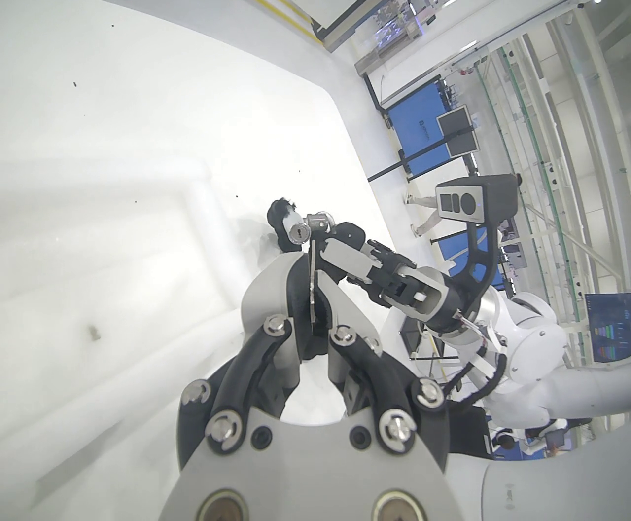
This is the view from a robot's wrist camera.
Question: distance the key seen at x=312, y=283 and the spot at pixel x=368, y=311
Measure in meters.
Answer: approx. 0.408 m

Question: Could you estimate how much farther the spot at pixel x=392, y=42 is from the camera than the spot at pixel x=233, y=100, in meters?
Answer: approx. 2.814 m

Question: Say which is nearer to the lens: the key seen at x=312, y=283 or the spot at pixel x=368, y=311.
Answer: the key seen at x=312, y=283

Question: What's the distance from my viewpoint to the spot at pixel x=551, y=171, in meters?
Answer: approx. 3.912 m

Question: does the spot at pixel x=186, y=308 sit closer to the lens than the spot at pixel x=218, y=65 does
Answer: yes

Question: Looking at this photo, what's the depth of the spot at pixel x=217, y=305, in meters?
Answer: approx. 0.224 m

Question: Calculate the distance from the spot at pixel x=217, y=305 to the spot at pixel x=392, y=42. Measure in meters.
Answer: approx. 4.586 m

